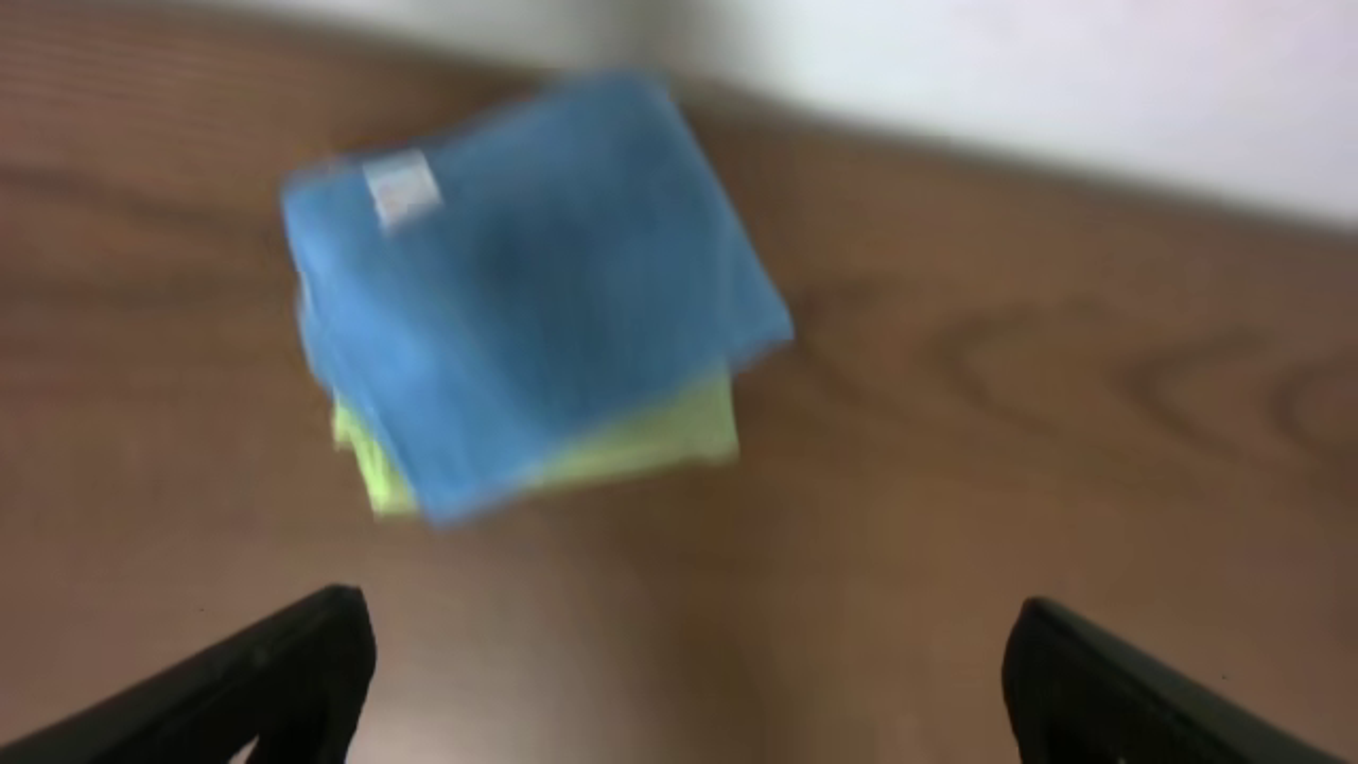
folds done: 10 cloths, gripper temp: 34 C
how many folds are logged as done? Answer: 10 cloths are logged as folded.
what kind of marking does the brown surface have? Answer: It has a wood grain pattern with darker curved streaks.
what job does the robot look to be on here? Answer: It looks to be handling or stacking folded cloths on a table.
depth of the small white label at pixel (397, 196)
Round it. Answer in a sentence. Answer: The distance between the lens and the small white label at pixel (397, 196) is 22 cm.
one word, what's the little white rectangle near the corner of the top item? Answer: Label
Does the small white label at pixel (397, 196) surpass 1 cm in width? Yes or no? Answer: Yes
